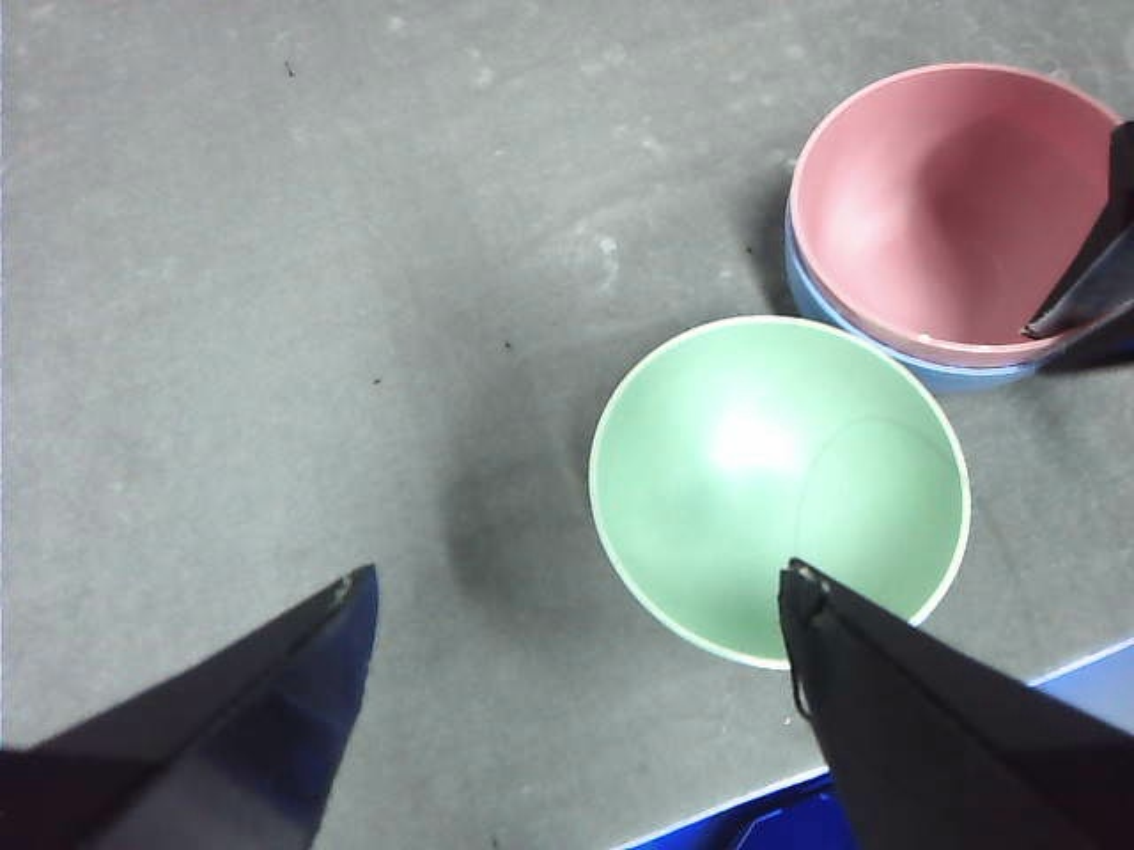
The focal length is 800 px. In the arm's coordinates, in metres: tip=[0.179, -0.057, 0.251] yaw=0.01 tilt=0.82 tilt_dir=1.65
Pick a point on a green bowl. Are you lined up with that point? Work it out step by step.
Green bowl: at (762, 441)
Where the gripper would land if lowered vertically: (625, 738)
Offset right in the image ~ 0.070 m
Offset up in the image ~ 0.129 m
Image right, in the arm's axes = (cos(yaw), sin(yaw)) = (cos(0.01), sin(0.01)) = (1.000, 0.010)
Image up, in the arm's axes = (-sin(yaw), cos(yaw)) = (-0.010, 1.000)
Move = offset right * image right + offset up * image up = 0.070 * (1.000, 0.010) + 0.129 * (-0.010, 1.000) = (0.069, 0.130) m
Target = tip + move = (0.179, -0.057) + (0.069, 0.130) = (0.248, 0.073) m
Distance to move = sqrt(0.069**2 + 0.130**2) = 0.147 m
Lined up (within 0.02 m)? 0.147 >= 0.02, so no
